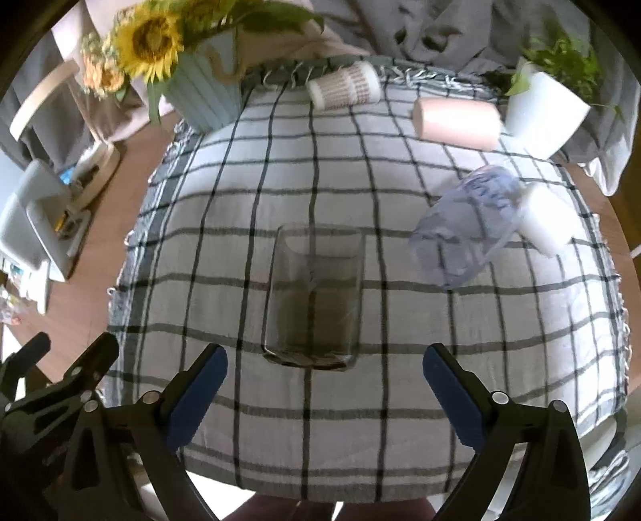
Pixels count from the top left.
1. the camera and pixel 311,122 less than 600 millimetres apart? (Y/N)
Y.
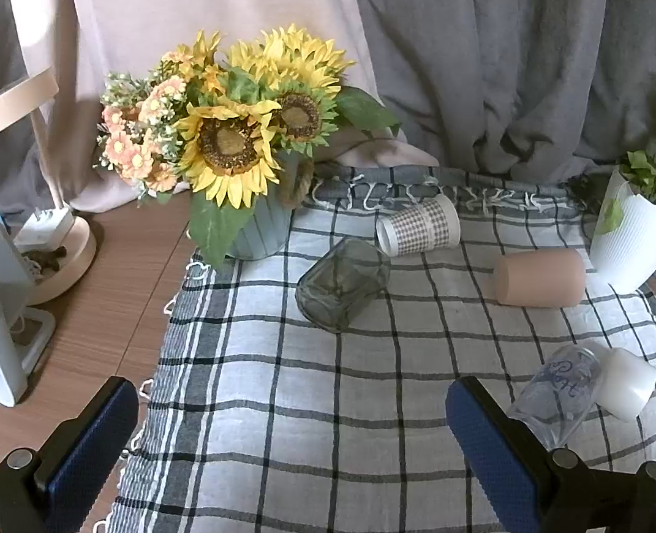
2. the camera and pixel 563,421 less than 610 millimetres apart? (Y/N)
Y.
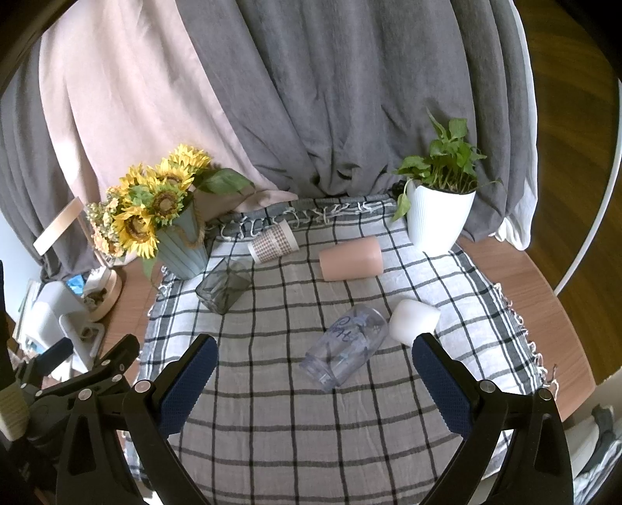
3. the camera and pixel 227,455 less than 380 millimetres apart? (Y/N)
Y.
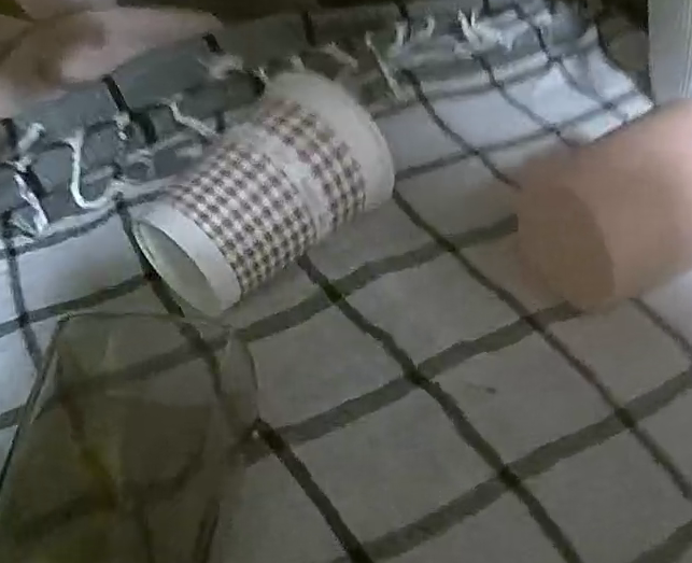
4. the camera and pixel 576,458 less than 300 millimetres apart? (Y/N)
Y.
